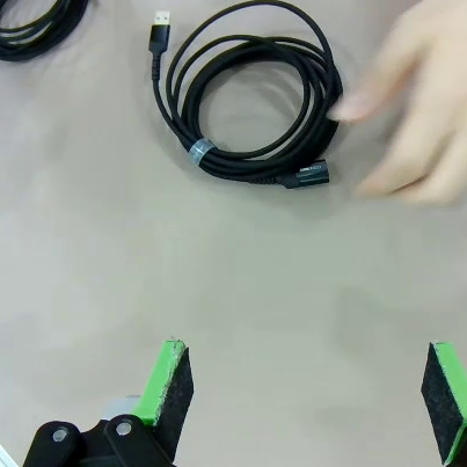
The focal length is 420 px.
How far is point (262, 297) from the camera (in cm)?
29.4
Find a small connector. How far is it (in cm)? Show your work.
Pixel: (313, 174)
Endpoints: (278, 183), (328, 170)
Apparent span = √((328 − 278)² + (183 − 170)²) = 52 px
Physical span ≈ 3.5 cm
Distance = focal length × physical span / apparent span = 420 × 3.5 / 52 = 28.3 cm
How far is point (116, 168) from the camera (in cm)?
29.6
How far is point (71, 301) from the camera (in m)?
0.290
